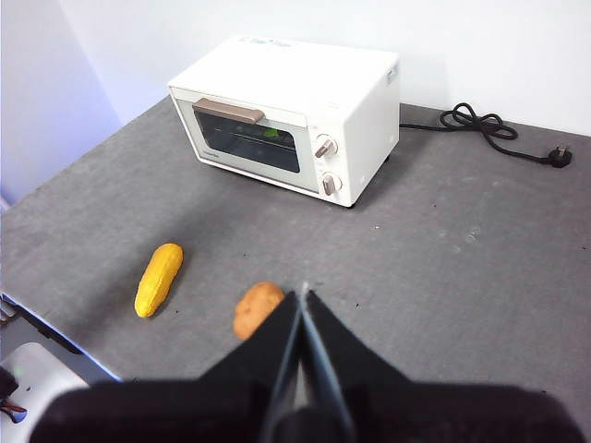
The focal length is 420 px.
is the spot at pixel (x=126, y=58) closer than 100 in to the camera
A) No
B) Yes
B) Yes

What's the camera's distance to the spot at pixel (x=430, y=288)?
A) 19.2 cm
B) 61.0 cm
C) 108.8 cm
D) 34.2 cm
B) 61.0 cm

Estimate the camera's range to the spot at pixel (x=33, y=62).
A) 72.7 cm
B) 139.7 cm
B) 139.7 cm

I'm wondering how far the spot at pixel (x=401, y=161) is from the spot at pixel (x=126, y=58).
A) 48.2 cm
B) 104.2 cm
B) 104.2 cm

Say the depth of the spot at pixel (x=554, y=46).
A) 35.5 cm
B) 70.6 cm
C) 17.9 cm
B) 70.6 cm

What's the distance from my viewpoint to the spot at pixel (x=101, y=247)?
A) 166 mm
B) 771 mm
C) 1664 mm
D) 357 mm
B) 771 mm

